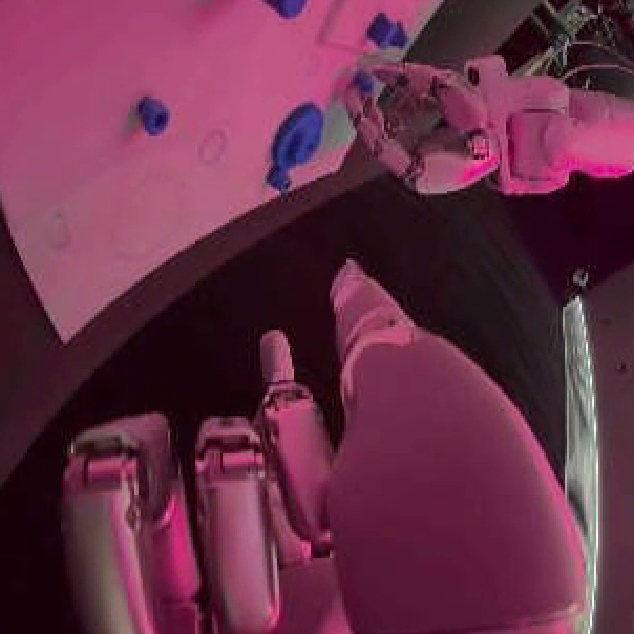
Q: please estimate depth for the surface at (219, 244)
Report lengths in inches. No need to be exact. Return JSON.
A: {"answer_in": 14}
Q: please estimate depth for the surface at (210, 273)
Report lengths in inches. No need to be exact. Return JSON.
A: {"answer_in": 14}
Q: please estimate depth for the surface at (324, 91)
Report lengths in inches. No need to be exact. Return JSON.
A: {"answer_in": 10}
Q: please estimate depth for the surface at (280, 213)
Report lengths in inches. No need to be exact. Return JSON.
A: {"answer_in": 17}
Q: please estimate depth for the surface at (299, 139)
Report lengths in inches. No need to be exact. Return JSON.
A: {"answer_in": 11}
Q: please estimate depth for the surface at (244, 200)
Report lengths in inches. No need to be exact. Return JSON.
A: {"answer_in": 12}
